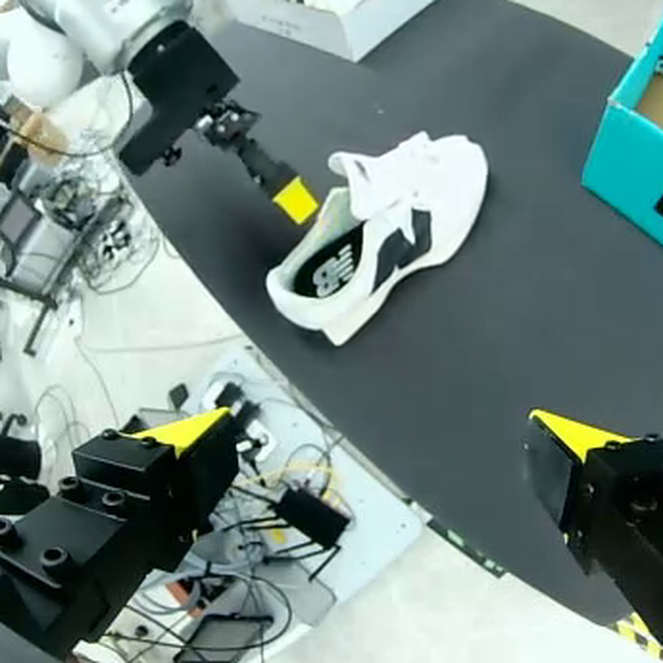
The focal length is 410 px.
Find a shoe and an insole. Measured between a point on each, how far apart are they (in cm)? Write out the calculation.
Shoe: at (404, 214), depth ≈ 40.3 cm
Insole: at (327, 271), depth ≈ 44.0 cm
Offset in the image plane ≈ 10.0 cm
Depth offset = 44.0 - 40.3 = 3.7 cm
Total distance = sqrt(offset in the image plane^2 + depth offset^2) = sqrt(10.0^2 + 3.7^2) = 10.7 cm
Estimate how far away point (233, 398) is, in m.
1.112
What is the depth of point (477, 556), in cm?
96.3
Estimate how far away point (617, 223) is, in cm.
43.6
